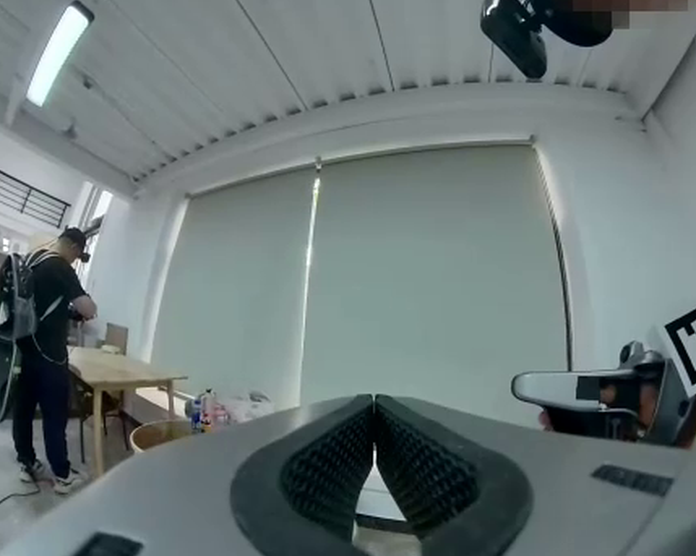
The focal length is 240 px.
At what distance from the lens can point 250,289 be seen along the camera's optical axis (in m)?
1.890

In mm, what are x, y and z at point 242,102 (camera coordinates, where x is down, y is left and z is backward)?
(-1424, 885, -1686)

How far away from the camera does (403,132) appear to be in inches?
63.27

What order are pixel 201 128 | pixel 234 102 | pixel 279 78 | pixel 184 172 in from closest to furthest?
pixel 279 78, pixel 234 102, pixel 201 128, pixel 184 172

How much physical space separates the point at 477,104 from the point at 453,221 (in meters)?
0.868

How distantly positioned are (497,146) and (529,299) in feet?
3.747

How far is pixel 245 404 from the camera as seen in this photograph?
161.0 centimetres

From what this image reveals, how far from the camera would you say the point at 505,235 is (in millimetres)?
1346

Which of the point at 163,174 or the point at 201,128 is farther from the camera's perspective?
the point at 163,174

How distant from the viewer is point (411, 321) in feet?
4.683

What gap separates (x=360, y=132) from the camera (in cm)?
170.4

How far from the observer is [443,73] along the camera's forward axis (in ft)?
4.306

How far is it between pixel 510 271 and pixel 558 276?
1.042 ft

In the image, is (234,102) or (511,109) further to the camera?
(234,102)

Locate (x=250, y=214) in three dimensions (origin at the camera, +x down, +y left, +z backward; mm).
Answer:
(-560, 871, -2089)

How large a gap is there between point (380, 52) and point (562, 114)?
1.341 metres

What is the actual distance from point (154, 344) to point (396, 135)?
2962mm

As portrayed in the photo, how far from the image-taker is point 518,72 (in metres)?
1.139

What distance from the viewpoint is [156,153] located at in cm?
220.2

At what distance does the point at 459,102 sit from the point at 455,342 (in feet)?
5.250

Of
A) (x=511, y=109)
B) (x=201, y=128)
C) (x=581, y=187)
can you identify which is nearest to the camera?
(x=581, y=187)

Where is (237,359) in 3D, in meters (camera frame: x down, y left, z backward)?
(0.626, 0.859, -1.787)

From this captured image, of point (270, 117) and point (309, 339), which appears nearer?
point (309, 339)
